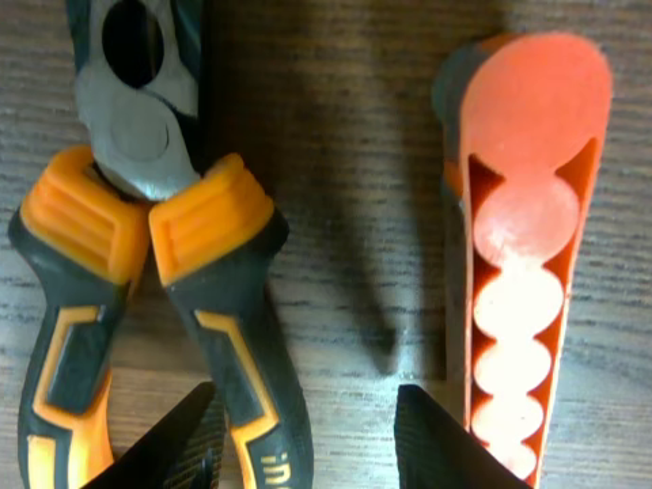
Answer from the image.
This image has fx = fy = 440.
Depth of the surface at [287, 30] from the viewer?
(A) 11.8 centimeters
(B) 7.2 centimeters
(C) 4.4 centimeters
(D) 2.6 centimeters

B

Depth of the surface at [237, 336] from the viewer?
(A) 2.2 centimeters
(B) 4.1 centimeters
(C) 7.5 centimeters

C

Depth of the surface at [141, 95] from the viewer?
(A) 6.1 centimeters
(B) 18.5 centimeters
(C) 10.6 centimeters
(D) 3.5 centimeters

A

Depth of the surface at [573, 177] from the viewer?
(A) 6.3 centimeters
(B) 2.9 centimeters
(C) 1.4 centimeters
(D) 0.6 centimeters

A

